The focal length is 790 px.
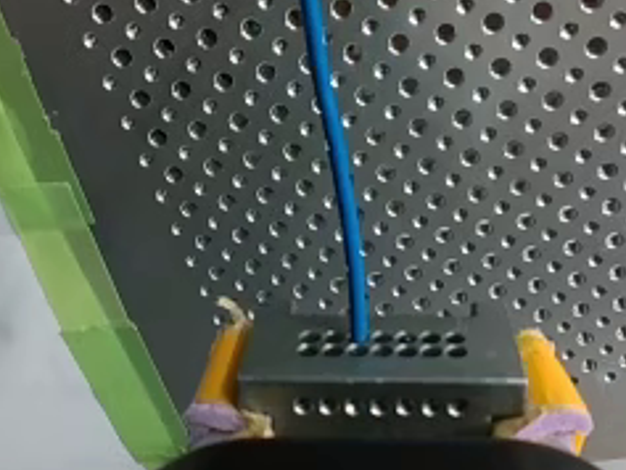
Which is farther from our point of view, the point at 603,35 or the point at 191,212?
the point at 191,212

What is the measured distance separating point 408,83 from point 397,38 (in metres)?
0.02

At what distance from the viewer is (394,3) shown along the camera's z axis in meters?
0.33

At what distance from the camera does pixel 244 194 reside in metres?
0.39

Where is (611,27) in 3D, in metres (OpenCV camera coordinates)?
(0.123, -0.086, 0.321)

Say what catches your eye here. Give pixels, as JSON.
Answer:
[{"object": "blue cable", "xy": [331, 122]}]

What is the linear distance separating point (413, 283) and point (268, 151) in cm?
10.2

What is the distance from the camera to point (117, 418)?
490 mm

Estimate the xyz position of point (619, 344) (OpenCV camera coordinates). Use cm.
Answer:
(16.3, 5.9, 41.4)

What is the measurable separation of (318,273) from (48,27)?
0.558ft

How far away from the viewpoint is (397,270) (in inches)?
15.89

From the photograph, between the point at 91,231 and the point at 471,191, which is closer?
the point at 471,191

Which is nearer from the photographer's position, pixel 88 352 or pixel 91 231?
pixel 91 231

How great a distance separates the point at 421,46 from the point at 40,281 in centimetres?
23.8

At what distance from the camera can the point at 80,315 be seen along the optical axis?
1.462 ft

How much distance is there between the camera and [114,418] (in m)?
0.49

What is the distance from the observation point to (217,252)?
411mm

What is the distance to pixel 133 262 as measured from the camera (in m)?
0.42
